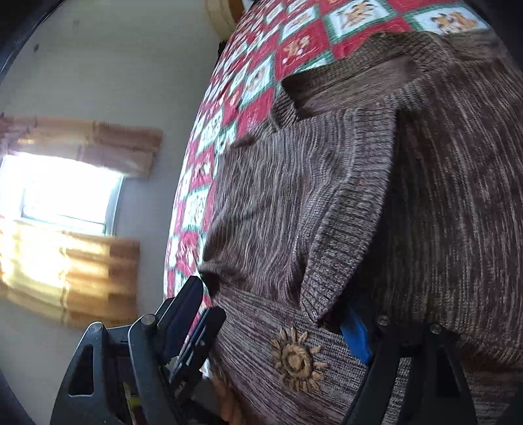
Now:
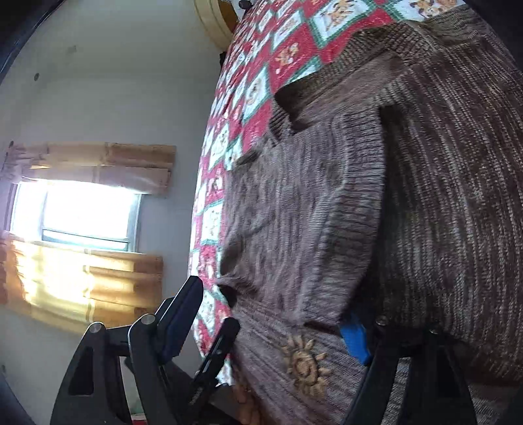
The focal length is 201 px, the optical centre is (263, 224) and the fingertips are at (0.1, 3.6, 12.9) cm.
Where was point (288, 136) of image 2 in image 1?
[292, 122]
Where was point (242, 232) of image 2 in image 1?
[231, 217]
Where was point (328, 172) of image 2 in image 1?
[334, 163]
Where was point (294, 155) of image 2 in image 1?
[297, 142]
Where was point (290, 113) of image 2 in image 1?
[295, 101]
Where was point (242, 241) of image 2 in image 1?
[230, 226]
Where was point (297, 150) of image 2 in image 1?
[302, 137]
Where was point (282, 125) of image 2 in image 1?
[286, 112]
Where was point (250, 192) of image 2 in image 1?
[244, 176]
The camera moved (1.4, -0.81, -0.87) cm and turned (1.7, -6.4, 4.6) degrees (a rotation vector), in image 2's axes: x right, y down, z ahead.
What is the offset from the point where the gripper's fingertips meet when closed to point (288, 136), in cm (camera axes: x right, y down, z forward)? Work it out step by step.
Match in image 1: (292, 122)
Lens distortion: significant, but it mostly cancels in the depth
Corrected for the turn = (292, 122) rotated by (-1.7, 6.4, -4.6) degrees = (307, 125)
Shift in x = 307 − 288 = 19 px
Pixels from centre = 307 − 263 = 44 px
Depth = (focal length × move right − pixels from centre × move ahead) / shift = (201 × 1.4 − 44 × (-0.87)) / 19 = (281.4 − (-38.28)) / 19 = 319.68 / 19 = 16.8 cm
Right of the camera ≈ 2.2 cm
Down from the camera ≈ -7.9 cm
From the fingertips = (right, down, depth) − fingertips = (2.2, -7.9, 16.8) − (0.1, 3.6, 12.9) = (2.1, -11.5, 3.9) cm
Would the fingertips close on that exact spot? no
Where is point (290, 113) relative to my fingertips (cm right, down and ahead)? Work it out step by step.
Match in image 1: (295, 101)
Lens distortion: significant, but it mostly cancels in the depth
Corrected for the turn = (295, 101) rotated by (-1.7, 6.4, -4.6) degrees = (308, 103)
Shift in x = 308 − 290 = 18 px
Pixels from centre = 308 − 263 = 45 px
Depth = (focal length × move right − pixels from centre × move ahead) / shift = (201 × 1.4 − 45 × (-0.87)) / 18 = (281.4 − (-39.15)) / 18 = 320.55 / 18 = 17.8 cm
Right of the camera ≈ 2.7 cm
Down from the camera ≈ -11.1 cm
From the fingertips = (right, down, depth) − fingertips = (2.7, -11.1, 17.8) − (0.1, 3.6, 12.9) = (2.6, -14.7, 4.9) cm
Would the fingertips close on that exact spot? no
